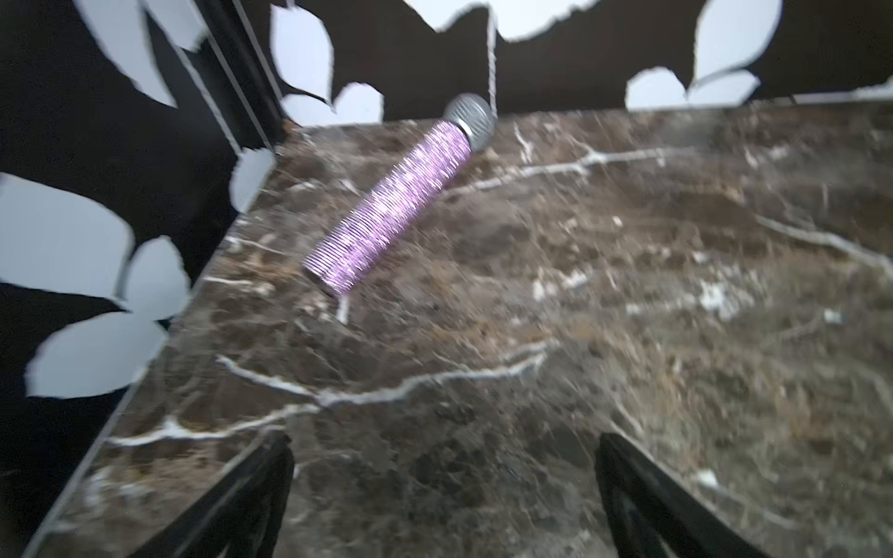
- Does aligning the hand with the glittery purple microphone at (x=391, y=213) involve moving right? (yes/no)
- no
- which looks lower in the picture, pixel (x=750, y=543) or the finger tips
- pixel (x=750, y=543)
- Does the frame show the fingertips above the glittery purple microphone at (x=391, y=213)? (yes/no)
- no
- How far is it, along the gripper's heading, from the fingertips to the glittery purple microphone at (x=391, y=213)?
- 17.8 cm
